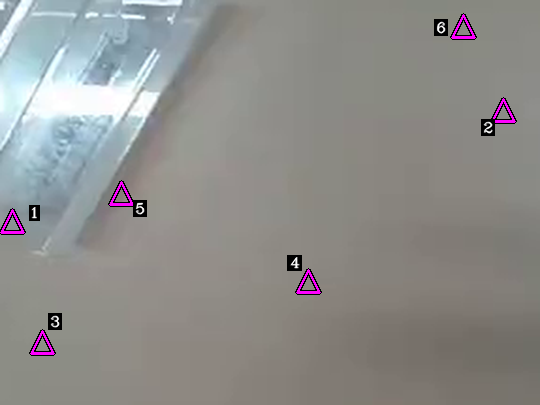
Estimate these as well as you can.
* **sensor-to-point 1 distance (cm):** 62
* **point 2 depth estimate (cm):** 60
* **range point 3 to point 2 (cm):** 43
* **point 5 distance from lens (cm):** 62
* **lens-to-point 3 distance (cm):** 63
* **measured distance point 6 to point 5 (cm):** 31
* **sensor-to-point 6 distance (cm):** 59
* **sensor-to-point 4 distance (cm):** 61
